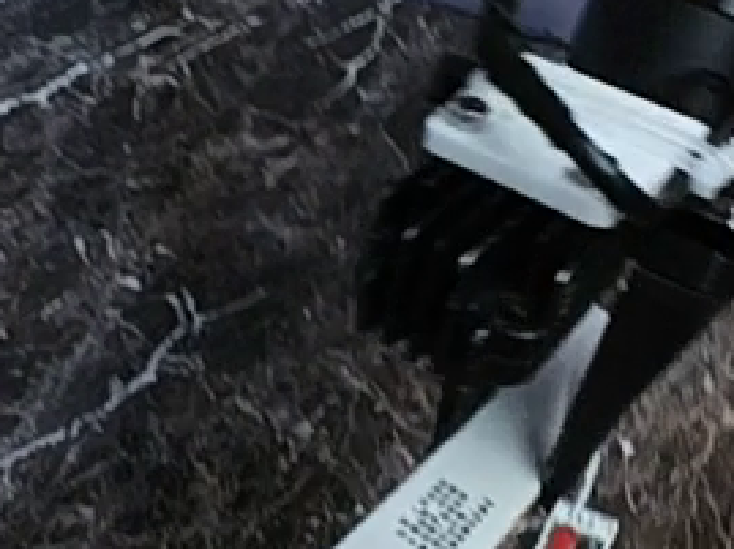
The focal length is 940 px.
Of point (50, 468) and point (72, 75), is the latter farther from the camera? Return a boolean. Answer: True
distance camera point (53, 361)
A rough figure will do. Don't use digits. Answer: Forty-six centimetres
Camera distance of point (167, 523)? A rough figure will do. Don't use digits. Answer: Forty centimetres
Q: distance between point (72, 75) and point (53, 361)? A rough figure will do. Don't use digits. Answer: Twenty-eight centimetres
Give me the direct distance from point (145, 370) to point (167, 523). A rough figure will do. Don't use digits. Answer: Nine centimetres
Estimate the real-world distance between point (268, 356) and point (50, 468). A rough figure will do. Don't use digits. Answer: Thirteen centimetres
